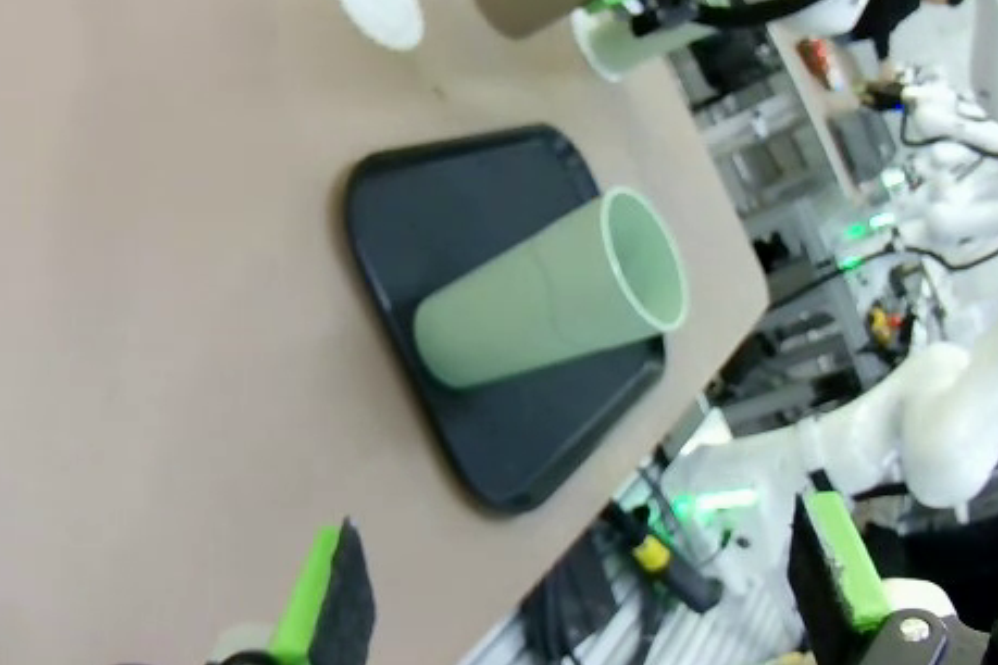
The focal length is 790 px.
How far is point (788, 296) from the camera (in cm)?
228.4
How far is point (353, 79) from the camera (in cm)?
55.7
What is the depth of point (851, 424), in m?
0.892
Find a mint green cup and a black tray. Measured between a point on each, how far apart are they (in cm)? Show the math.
Mint green cup: pixel (596, 283), depth ≈ 41.3 cm
Black tray: pixel (431, 209), depth ≈ 56.8 cm
Offset in the image plane ≈ 11.4 cm
Depth offset = 56.8 − 41.3 = 15.5 cm
Straight-line distance = √(offset in the image plane² + depth offset²) = √(11.4² + 15.5²) = 19.2 cm
